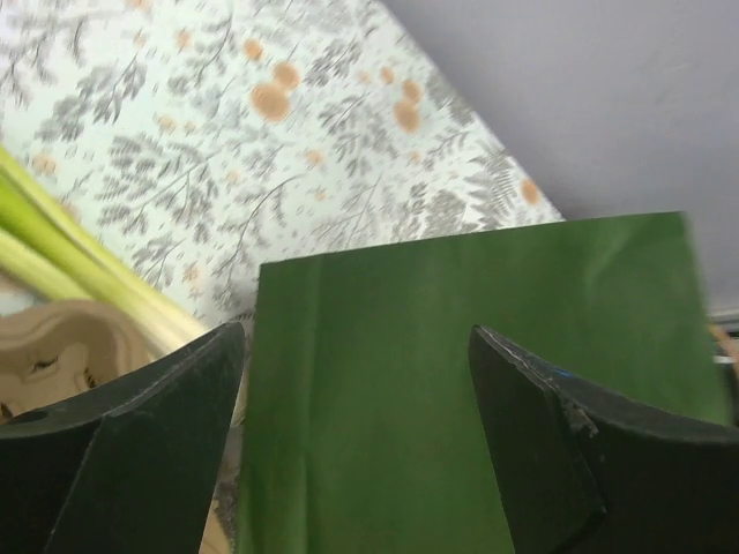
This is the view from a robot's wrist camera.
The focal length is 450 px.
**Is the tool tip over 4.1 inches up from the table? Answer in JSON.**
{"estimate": true}

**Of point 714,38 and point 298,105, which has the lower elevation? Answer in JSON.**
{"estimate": "point 298,105"}

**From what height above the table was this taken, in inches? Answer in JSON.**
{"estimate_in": 14.5}

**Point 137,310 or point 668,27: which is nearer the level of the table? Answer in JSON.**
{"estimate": "point 137,310"}

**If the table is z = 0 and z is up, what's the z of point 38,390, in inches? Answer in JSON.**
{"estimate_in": 1.0}

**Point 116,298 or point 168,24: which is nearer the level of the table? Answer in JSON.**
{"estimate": "point 168,24"}

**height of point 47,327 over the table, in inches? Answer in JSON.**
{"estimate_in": 2.6}

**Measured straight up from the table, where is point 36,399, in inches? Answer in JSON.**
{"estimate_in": 1.0}

